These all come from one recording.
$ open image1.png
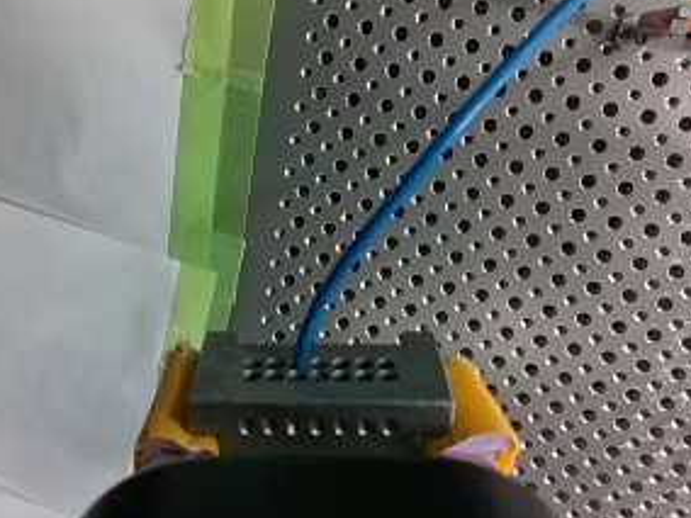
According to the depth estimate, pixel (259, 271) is 472 millimetres from the camera.
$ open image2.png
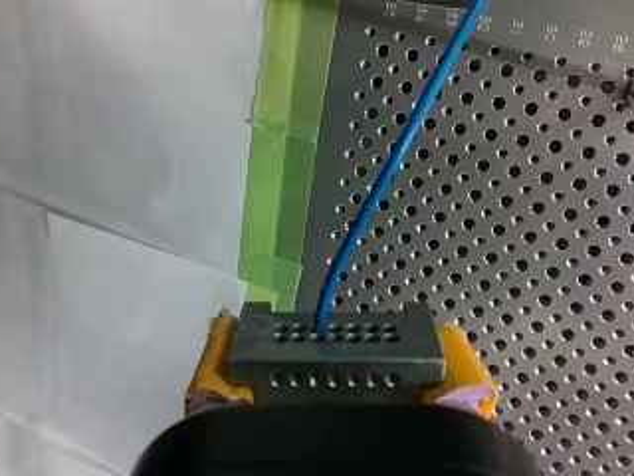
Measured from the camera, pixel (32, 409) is 605 millimetres away.
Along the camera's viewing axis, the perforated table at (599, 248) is 383 millimetres out.
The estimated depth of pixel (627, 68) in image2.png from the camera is 355 millimetres.
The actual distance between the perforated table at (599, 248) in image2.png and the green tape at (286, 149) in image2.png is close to 221 millimetres.
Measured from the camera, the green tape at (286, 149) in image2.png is 432 millimetres away.
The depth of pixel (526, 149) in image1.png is 423 millimetres.
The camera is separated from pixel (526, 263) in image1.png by 441 millimetres.
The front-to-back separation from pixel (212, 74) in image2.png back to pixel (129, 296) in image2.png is 78 millimetres.
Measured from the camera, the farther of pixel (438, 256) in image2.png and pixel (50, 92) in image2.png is pixel (50, 92) in image2.png.
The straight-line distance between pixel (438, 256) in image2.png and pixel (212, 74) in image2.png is 208 millimetres.
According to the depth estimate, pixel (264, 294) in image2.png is 467 millimetres from the camera.
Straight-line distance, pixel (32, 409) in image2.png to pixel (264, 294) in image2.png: 310 millimetres.
